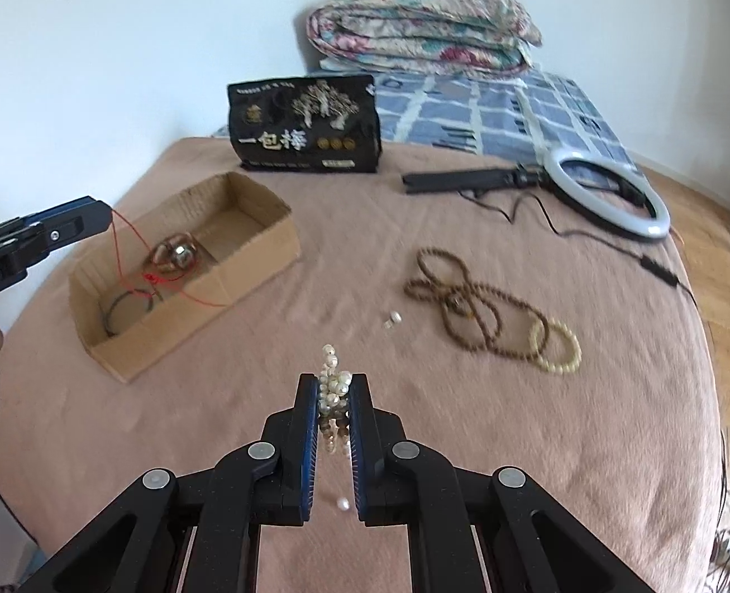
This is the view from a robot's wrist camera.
<question>Give the pixel coordinates of a bed.</question>
<answer>(535, 426)</answer>
<question>What's the camera depth reading for the point at (357, 27)? Answer in millimeters. Leave out the unit.</question>
<answer>840</answer>
<question>Find the distance between the box at (249, 259) and the camera. Answer in millimeters. Leave out the unit.</question>
<answer>319</answer>
<question>What's the depth of the point at (257, 429) in this frame? Answer in millimeters. Leave out the unit.</question>
<answer>257</answer>
